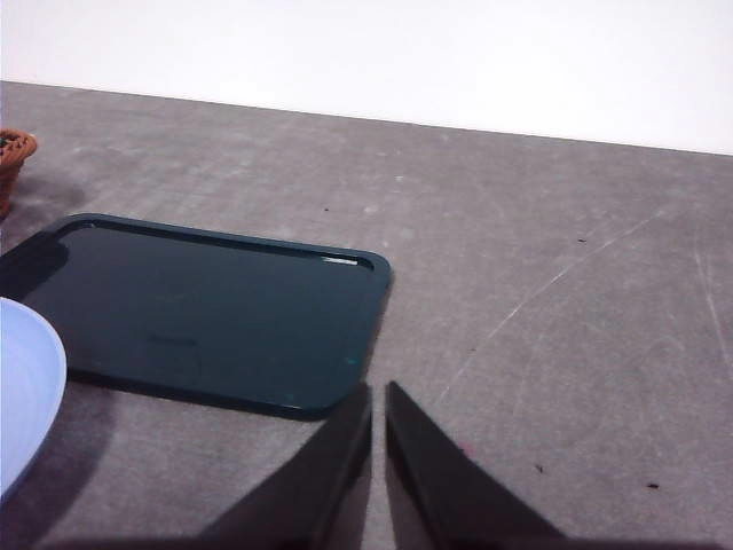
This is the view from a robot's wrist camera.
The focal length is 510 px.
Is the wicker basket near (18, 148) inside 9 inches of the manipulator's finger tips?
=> no
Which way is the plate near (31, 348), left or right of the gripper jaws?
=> left
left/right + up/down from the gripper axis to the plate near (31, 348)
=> left by 7.1 inches, down by 2.5 inches
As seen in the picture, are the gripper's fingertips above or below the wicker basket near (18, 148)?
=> below
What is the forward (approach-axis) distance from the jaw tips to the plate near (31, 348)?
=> 5.3 inches
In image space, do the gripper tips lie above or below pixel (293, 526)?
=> above
